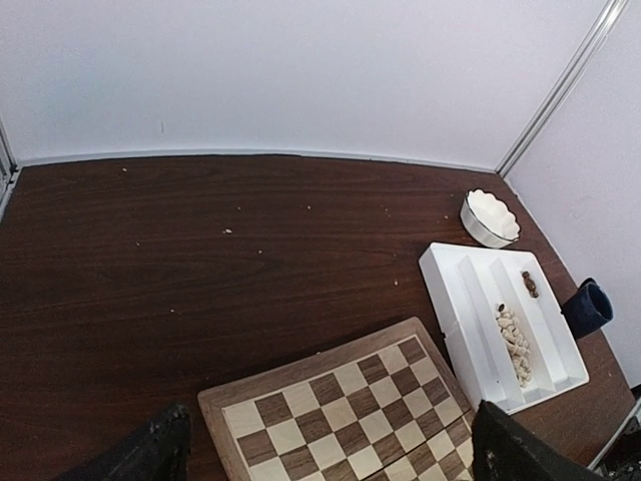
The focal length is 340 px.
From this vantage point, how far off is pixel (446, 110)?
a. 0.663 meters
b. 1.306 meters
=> a.
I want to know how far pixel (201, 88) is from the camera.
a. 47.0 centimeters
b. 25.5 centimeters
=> a.
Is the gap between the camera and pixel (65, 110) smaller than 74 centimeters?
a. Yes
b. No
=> a.
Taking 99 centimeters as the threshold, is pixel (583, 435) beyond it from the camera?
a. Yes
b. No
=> b.
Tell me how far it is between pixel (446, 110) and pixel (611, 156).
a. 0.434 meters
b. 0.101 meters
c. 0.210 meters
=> a.
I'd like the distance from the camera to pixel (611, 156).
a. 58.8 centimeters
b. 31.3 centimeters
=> a.
